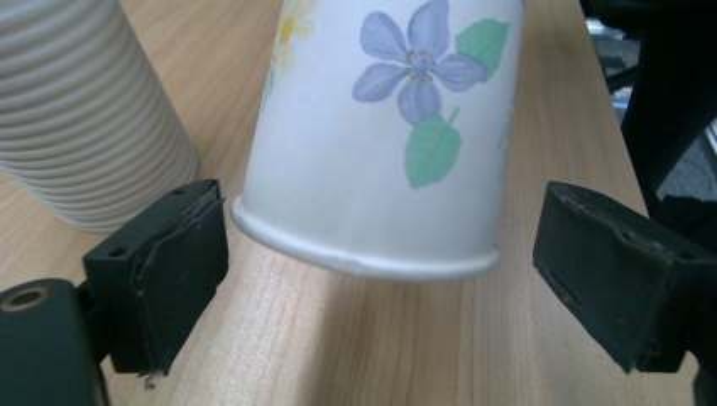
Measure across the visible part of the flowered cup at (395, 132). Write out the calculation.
Real span ≈ 5.8 cm
Edge pixels: (259, 119), (507, 144)
Span in pixels = √((507 − 259)² + (144 − 119)²) = 249 px
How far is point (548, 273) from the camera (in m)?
0.094
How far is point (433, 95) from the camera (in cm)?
7.3
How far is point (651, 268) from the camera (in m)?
0.065
